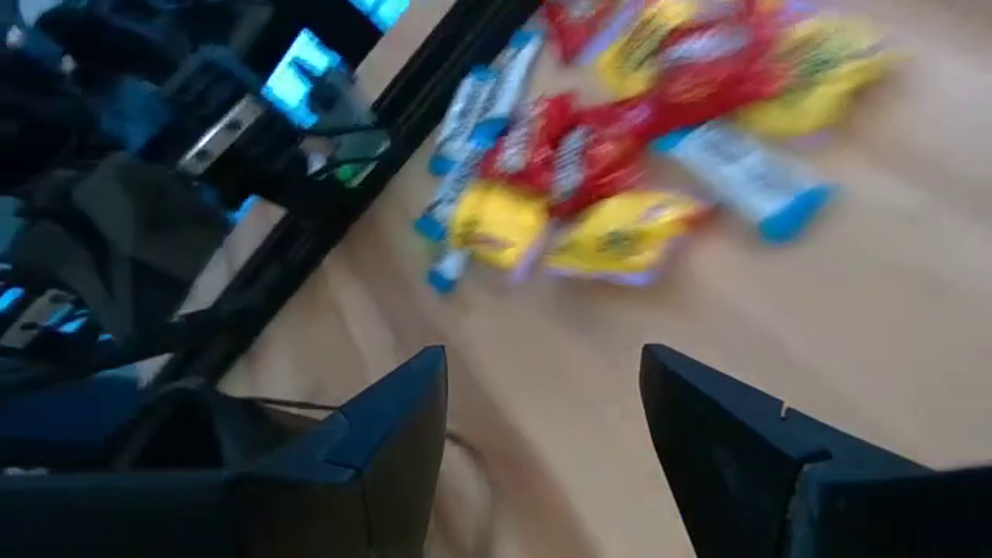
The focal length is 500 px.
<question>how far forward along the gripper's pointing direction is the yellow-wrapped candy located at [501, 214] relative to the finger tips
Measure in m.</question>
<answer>0.232</answer>
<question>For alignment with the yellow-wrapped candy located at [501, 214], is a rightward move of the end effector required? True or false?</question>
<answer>False.</answer>
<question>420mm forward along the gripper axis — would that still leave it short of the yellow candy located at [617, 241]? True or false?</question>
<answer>False.</answer>
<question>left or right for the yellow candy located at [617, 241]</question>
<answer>right</answer>
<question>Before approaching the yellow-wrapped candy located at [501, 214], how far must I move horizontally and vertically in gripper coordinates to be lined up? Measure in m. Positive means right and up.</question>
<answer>(-0.014, -0.021)</answer>
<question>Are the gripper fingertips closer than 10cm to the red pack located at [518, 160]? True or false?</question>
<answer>False.</answer>
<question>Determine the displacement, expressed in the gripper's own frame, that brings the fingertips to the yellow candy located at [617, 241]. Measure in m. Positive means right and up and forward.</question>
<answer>(0.051, -0.021, 0.171)</answer>
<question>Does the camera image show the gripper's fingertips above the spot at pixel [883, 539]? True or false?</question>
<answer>True.</answer>
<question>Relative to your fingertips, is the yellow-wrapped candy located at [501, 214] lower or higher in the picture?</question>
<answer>Higher.</answer>
